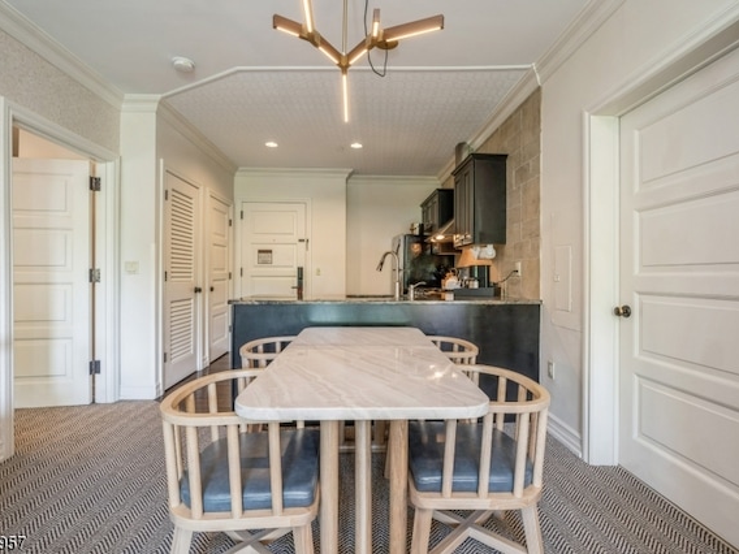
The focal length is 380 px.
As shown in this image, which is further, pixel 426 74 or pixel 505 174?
pixel 505 174

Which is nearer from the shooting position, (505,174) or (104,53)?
(104,53)

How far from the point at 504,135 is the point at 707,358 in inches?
95.2

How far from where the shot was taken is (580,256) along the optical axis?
2.23 m

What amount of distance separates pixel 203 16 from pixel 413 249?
11.9ft

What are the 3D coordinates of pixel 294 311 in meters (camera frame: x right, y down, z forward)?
(-0.53, 0.25, 2.72)

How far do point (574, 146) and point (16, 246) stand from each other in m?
4.00

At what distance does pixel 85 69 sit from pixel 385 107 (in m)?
2.26

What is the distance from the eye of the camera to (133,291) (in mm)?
3221

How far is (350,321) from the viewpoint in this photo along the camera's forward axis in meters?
2.75

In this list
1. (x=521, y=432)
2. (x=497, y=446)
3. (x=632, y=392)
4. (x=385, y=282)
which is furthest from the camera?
(x=385, y=282)

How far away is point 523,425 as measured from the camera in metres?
1.08

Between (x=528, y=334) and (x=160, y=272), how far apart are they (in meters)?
3.07

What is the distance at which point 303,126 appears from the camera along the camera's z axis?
379 cm

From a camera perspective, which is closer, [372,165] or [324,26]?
[324,26]

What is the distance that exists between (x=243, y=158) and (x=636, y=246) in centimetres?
441

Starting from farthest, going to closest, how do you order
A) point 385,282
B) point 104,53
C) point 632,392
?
point 385,282 → point 104,53 → point 632,392

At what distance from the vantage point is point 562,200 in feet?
7.96

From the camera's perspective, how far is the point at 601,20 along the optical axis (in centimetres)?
201

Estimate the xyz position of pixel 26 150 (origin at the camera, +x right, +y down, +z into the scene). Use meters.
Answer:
(-2.89, -1.07, 3.23)

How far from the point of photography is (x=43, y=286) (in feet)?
9.68

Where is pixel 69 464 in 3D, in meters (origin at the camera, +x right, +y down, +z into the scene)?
(-1.68, 1.05, 2.14)

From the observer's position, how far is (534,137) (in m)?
2.83
